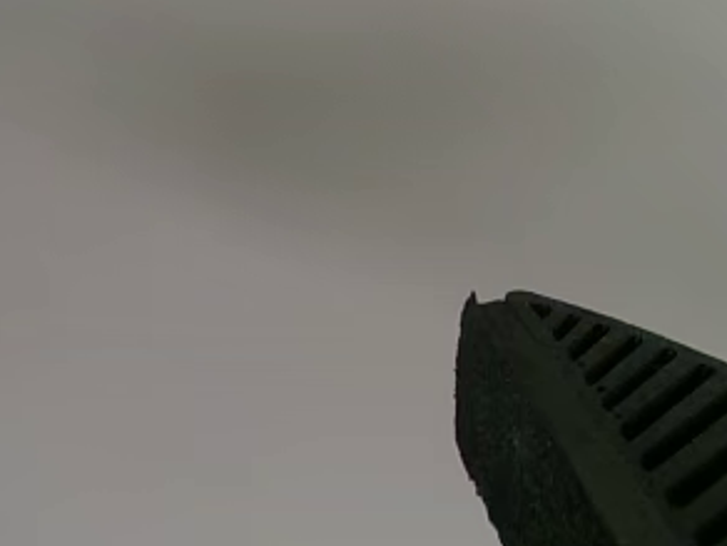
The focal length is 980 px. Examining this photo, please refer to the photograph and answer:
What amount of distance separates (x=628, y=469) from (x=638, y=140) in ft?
0.73

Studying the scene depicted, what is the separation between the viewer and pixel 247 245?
0.29 meters

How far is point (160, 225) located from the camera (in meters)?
0.29

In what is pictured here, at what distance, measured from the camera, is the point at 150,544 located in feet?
0.88

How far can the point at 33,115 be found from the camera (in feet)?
1.00

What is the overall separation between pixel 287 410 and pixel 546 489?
18.9 centimetres

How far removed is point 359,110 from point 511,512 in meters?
0.21

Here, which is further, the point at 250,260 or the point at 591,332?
the point at 250,260

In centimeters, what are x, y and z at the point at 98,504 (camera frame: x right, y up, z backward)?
(-7.6, -6.6, -27.3)

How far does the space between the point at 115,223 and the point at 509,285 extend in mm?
118

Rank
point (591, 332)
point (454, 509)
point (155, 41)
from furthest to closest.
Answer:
point (155, 41) > point (454, 509) > point (591, 332)

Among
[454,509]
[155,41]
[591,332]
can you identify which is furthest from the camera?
[155,41]

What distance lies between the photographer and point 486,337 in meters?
0.11

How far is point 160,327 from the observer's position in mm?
286

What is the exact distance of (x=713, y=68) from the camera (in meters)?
0.30

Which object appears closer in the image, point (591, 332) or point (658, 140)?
point (591, 332)

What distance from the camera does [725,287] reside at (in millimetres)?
284

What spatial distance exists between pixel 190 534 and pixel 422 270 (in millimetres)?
99

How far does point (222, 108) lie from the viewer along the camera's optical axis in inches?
11.98

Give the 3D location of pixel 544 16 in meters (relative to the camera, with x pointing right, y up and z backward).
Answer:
(0.053, 0.078, -0.308)

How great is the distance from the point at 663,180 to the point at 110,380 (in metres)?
0.17

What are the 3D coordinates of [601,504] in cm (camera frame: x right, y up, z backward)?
(1.9, -1.9, -8.3)
